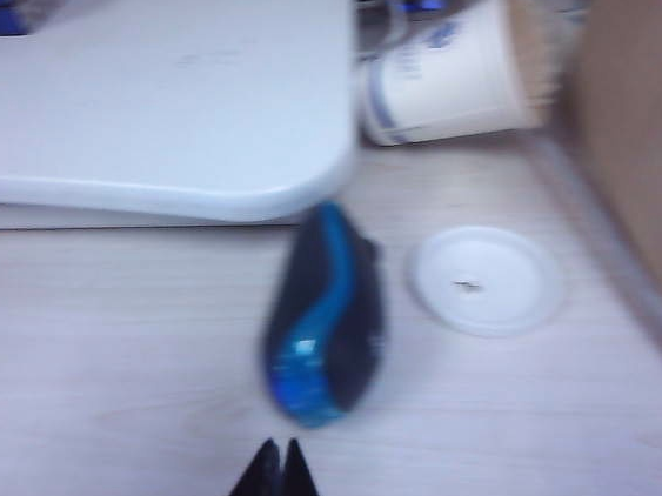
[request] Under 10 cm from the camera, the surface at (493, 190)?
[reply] no
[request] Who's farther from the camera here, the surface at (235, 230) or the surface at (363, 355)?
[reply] Checking the surface at (235, 230) against the surface at (363, 355), the farther from the camera turns out to be the surface at (235, 230).
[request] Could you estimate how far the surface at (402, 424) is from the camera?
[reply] The distance from the camera to the surface at (402, 424) is 22.0 cm.
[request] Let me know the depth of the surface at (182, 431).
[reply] Relative to the camera, the surface at (182, 431) sits at a depth of 22.2 cm.
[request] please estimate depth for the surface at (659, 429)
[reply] Along the camera's viewing axis, the surface at (659, 429) is 21.3 cm out.
